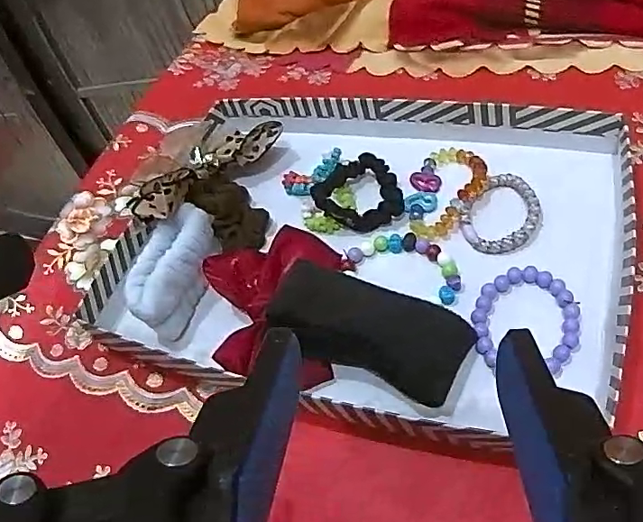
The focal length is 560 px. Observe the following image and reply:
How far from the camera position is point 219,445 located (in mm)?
87

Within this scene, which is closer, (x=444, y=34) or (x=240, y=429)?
(x=240, y=429)

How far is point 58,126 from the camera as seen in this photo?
127.5 centimetres

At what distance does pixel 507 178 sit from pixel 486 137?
46mm

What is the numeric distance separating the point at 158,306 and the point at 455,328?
0.179 metres

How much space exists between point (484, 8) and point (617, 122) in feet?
0.673

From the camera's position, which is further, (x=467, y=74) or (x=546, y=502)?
(x=467, y=74)

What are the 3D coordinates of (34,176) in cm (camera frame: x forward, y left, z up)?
(148.3, 85.7, 22.8)

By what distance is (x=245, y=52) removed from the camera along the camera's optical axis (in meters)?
0.584

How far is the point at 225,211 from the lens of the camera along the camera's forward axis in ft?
1.236

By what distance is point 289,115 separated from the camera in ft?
1.459

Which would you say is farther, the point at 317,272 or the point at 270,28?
the point at 270,28

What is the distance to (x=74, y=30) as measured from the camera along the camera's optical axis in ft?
3.435

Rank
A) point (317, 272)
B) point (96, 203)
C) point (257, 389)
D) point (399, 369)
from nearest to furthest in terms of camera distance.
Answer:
point (257, 389)
point (399, 369)
point (317, 272)
point (96, 203)

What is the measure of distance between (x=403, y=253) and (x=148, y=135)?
309 mm

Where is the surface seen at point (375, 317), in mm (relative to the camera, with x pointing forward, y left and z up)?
(290, -28, -30)

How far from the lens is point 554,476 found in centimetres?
7.7

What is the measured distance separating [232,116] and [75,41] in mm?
836

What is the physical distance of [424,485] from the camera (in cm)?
26.3

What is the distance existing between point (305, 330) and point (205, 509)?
224 mm

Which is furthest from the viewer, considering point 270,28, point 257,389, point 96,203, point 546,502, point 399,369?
point 270,28

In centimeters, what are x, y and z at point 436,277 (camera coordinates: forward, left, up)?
(33.4, -6.9, -1.0)

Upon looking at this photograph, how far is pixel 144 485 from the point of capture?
0.075m
